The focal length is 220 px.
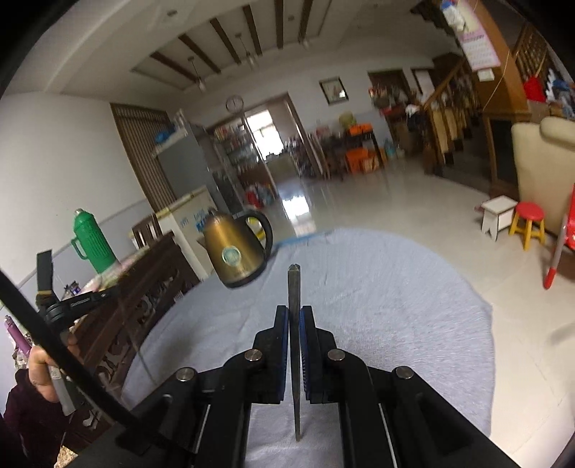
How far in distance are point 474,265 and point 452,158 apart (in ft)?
6.28

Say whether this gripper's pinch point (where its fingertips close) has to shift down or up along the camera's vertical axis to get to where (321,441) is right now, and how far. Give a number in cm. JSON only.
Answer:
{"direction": "down", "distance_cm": 19.7}

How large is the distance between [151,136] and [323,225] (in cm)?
267.4

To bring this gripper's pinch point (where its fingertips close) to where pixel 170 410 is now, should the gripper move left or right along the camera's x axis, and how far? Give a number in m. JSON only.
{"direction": "left", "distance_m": 0.041}

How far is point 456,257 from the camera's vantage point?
1.13 metres

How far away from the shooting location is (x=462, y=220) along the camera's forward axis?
1.40 metres

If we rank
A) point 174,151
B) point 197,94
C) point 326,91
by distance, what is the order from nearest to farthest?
point 174,151
point 197,94
point 326,91

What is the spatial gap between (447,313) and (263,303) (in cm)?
39.2

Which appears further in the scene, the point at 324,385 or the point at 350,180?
the point at 350,180

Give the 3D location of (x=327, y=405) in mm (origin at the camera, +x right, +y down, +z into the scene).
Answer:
(50, 204, 246)

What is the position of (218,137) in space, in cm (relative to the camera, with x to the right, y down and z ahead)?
(-145.7, -232.8, 380.8)

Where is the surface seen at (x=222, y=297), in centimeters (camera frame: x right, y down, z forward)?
(-19.8, 12.6, 60.6)

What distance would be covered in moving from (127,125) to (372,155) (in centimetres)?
394.1

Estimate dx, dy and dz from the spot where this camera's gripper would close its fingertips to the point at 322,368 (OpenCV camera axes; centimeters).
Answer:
(1.2, 1.0, -4.9)

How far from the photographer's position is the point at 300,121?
3.75 meters

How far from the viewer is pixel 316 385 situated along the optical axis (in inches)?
2.82

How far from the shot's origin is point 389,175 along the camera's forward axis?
9.942ft

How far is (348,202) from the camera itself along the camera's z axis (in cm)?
262.7

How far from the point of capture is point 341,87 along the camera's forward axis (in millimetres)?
3384

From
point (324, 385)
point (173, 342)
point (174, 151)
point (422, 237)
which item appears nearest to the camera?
point (324, 385)

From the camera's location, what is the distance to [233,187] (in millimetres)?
3290

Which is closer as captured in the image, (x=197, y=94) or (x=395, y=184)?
(x=395, y=184)

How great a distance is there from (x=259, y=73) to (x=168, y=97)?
181.2cm

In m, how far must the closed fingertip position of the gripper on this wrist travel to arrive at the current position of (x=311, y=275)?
0.41

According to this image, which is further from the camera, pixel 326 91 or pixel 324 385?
pixel 326 91

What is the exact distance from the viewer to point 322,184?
387.7 centimetres

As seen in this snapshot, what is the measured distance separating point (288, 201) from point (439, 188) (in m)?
2.41
